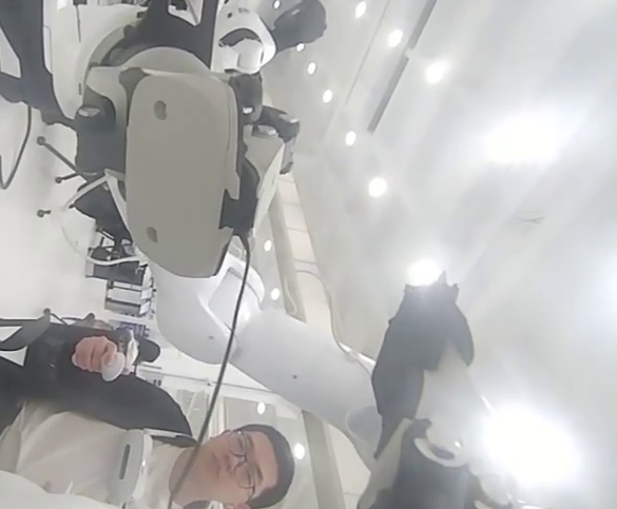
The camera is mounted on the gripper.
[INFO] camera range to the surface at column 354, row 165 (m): 6.31
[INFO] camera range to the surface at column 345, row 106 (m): 6.48
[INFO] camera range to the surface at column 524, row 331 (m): 4.75
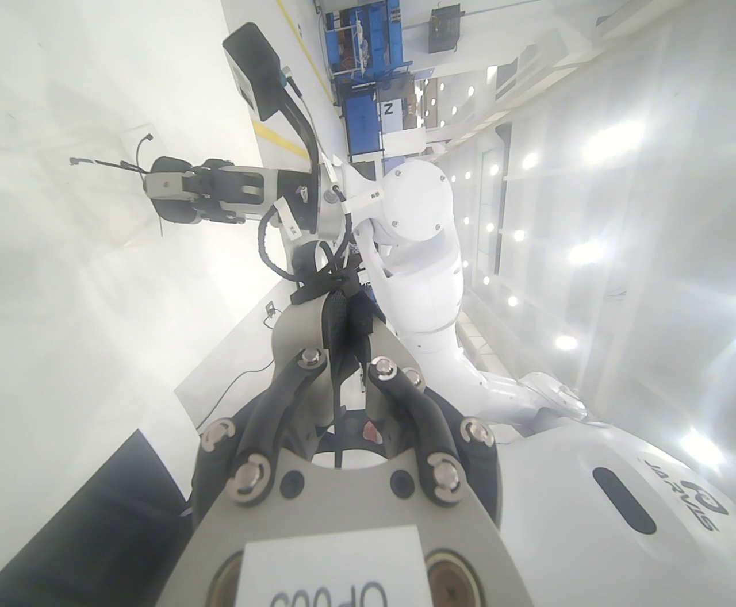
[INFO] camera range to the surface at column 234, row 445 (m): 0.07
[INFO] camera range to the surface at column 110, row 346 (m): 0.25
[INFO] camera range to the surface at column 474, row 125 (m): 5.28
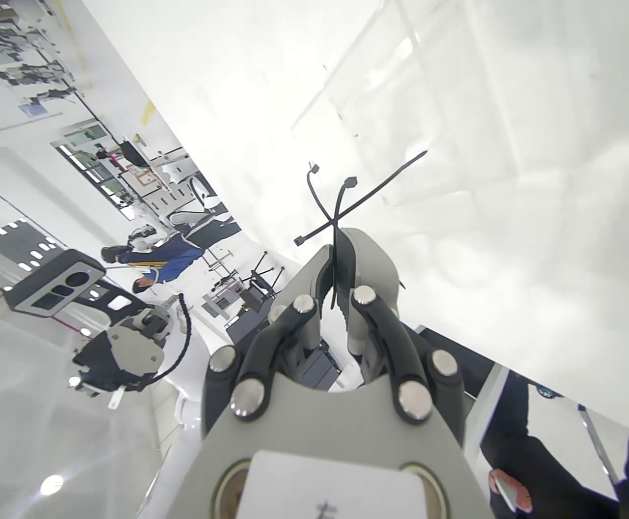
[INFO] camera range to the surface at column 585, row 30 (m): 0.07
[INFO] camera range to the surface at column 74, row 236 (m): 4.45
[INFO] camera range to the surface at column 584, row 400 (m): 0.17
